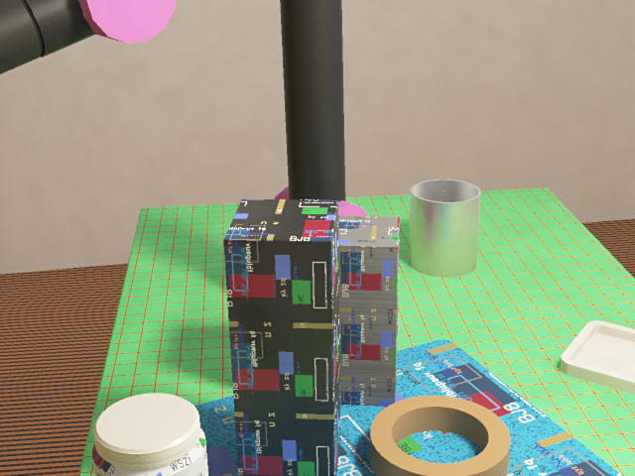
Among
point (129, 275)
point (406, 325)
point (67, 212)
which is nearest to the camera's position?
point (406, 325)

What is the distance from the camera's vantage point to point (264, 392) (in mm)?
658

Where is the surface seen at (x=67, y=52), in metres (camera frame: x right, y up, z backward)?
(-0.762, 0.568, -2.791)

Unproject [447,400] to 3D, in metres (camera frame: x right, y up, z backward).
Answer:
(0.109, -0.135, -0.762)

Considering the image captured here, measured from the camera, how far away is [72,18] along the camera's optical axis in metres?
0.664

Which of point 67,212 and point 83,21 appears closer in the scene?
point 83,21

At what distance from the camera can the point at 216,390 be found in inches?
32.64

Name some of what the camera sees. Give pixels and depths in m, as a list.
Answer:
- box (285, 335): 0.639 m

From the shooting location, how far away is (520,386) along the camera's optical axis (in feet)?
2.710

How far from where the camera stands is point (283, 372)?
25.61 inches

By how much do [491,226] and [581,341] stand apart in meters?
0.323

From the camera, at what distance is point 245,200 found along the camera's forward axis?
679 mm

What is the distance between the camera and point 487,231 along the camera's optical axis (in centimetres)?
116.0

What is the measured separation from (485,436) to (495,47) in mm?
2475

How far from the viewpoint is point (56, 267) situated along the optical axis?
3.050m

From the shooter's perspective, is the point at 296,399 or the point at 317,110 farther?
the point at 317,110

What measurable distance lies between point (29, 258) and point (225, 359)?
2311 millimetres

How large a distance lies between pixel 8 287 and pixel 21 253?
132 mm
